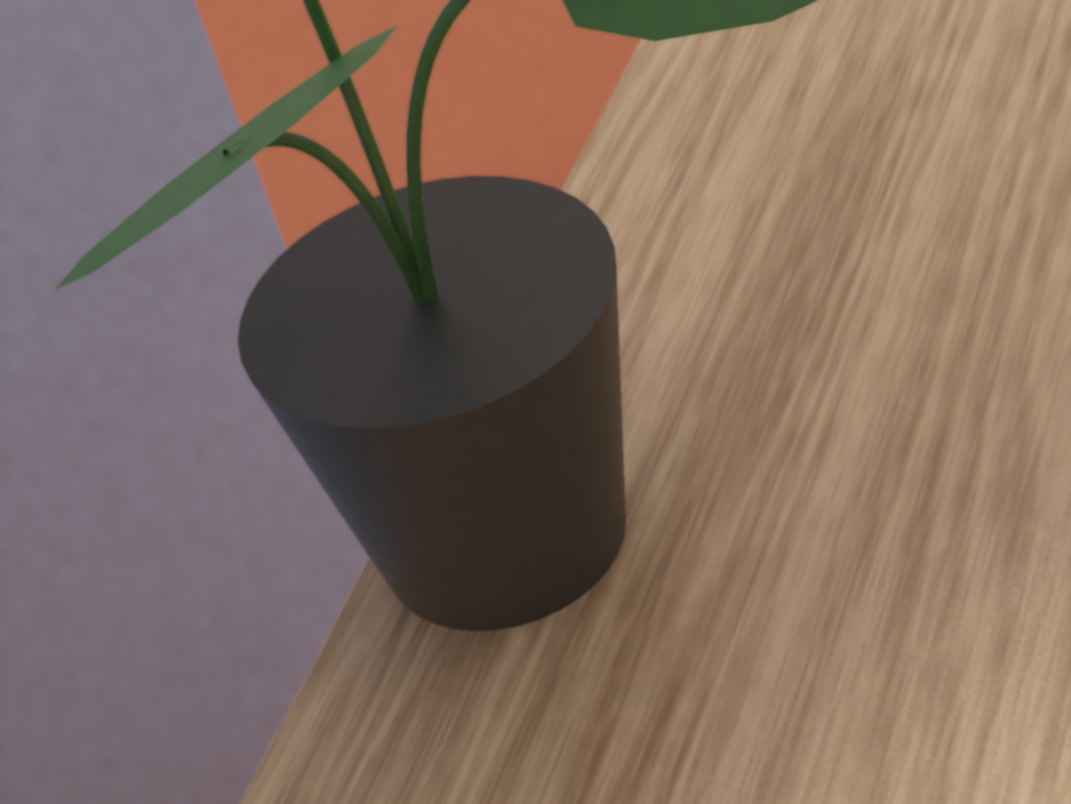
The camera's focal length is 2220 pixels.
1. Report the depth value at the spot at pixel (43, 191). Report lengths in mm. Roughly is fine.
About 928 mm
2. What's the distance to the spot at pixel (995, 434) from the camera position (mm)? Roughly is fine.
About 665 mm
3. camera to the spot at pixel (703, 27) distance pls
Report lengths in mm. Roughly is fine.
About 455 mm
